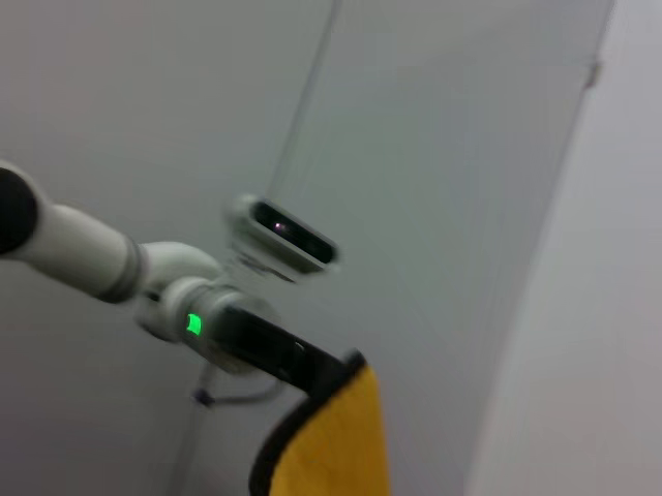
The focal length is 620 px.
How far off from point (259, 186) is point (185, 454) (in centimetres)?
32.3

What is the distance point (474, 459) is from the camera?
92.5 cm

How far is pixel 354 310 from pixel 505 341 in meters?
0.27

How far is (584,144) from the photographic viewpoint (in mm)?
960

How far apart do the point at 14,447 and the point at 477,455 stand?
60.1 cm

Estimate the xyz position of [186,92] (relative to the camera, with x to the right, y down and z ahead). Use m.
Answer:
(-0.168, -0.175, 0.700)

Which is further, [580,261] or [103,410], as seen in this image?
[580,261]

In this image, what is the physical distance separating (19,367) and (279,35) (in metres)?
0.47

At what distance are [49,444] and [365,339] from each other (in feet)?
1.28

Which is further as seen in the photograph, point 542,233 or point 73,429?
point 542,233

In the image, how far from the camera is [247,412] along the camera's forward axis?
76.9 cm

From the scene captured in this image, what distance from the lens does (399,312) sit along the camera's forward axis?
856 millimetres

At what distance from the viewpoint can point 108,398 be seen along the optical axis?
0.69 m

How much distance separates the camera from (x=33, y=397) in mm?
670

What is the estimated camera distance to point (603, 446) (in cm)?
77.8

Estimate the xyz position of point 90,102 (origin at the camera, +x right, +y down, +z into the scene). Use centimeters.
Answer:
(-25.8, -15.4, 66.0)

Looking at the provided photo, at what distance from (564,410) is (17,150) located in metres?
0.72

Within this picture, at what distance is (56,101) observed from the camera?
0.65m

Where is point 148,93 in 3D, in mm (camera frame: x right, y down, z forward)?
(-205, -169, 682)

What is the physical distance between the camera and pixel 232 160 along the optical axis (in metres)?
0.72
